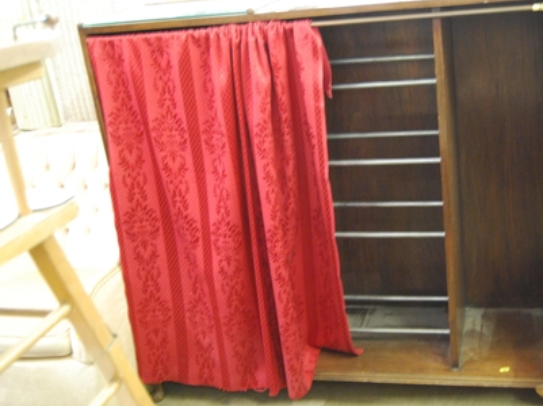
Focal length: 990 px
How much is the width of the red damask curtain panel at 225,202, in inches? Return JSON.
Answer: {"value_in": 23}
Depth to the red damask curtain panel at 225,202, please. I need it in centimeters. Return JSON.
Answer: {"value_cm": 266}
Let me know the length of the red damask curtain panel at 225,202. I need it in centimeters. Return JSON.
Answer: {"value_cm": 100}
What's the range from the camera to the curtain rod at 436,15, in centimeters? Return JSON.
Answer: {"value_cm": 247}
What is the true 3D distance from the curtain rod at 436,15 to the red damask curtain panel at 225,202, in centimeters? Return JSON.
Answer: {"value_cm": 75}
